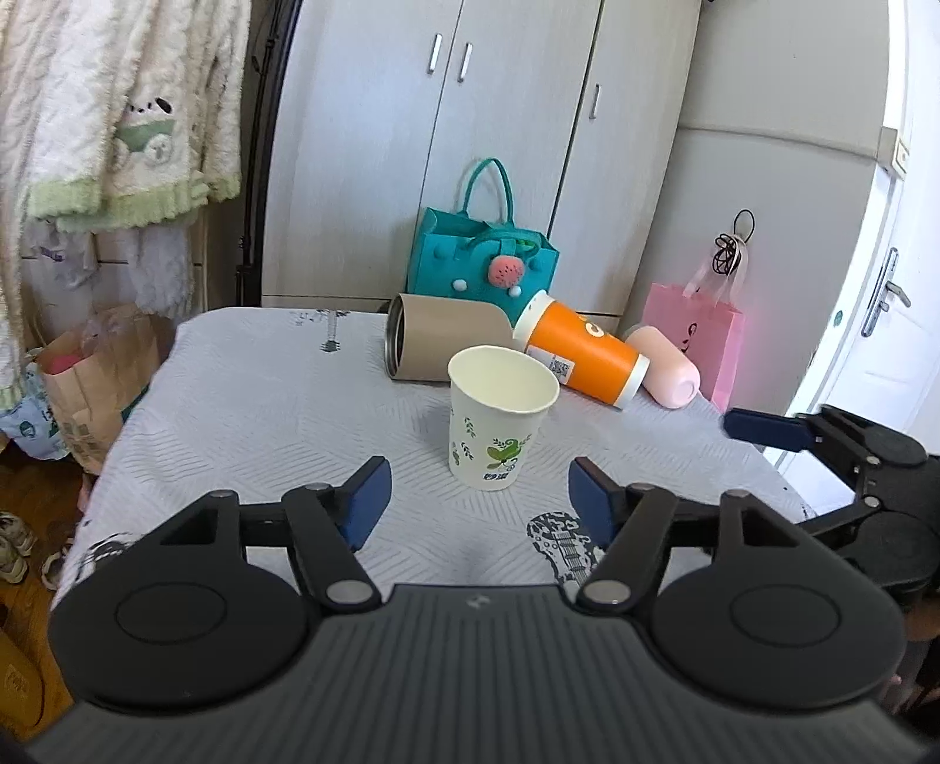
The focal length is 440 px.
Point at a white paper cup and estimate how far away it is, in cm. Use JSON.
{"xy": [507, 425], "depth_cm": 25.6}
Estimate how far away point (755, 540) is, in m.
0.077
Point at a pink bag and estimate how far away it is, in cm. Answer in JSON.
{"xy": [706, 327], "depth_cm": 94.5}
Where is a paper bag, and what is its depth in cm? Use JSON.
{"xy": [99, 396], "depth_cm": 66.3}
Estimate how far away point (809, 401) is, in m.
0.778
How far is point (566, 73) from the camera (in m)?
0.901
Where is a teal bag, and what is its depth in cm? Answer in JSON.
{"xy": [455, 250], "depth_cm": 84.0}
